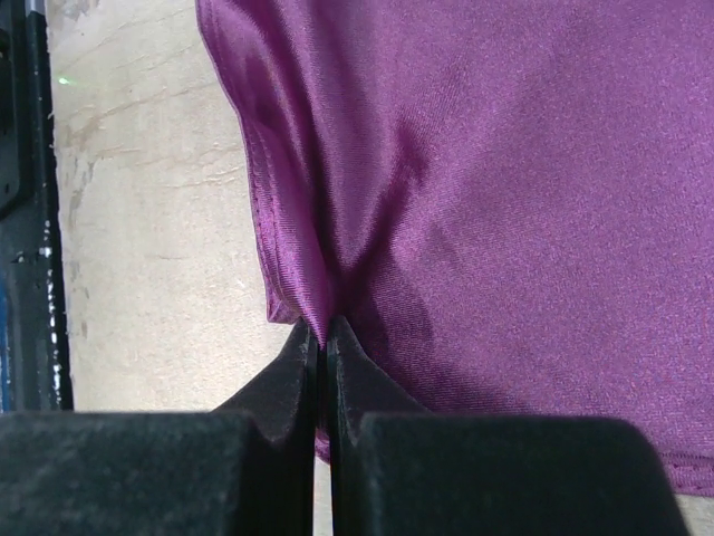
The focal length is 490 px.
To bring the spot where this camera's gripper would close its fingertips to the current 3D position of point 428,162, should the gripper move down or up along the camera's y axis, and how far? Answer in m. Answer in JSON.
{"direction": "up", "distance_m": 0.049}

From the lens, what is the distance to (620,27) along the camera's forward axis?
0.404 feet

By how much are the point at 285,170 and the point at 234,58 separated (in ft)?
0.19

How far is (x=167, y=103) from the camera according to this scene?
0.23 m

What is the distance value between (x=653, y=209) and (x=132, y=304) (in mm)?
213

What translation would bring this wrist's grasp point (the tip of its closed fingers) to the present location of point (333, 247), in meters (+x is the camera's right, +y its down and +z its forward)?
(0.003, -0.024, 0.008)

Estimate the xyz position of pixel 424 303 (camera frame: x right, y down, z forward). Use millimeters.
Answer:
(20, 10, 143)

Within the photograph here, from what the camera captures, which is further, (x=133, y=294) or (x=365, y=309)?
(x=133, y=294)

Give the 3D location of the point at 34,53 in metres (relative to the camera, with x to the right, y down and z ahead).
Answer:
(-0.213, -0.142, 0.306)

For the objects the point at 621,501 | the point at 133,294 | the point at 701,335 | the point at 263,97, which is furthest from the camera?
the point at 133,294

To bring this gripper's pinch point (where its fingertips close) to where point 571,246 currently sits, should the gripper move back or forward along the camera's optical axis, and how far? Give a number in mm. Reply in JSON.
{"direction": "back", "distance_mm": 23}

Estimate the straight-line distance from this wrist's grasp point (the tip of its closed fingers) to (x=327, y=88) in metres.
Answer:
0.08

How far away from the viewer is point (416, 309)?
0.475ft

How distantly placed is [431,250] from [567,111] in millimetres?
50

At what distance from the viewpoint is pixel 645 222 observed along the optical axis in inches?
4.69

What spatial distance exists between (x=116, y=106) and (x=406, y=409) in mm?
244

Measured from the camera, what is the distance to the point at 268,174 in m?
0.15

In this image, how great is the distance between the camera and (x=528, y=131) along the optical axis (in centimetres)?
13.2

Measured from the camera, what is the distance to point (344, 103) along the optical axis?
162mm

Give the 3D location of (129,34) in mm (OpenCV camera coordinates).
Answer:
(-120, -124, 249)

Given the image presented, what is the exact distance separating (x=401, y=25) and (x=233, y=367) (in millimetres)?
136

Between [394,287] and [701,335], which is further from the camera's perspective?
[394,287]

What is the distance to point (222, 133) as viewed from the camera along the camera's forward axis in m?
0.20

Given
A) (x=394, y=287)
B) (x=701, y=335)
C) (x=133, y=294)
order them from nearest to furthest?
1. (x=701, y=335)
2. (x=394, y=287)
3. (x=133, y=294)

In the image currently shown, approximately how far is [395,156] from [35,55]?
0.948 feet

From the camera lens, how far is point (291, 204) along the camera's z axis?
0.14 metres

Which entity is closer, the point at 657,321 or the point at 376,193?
the point at 657,321
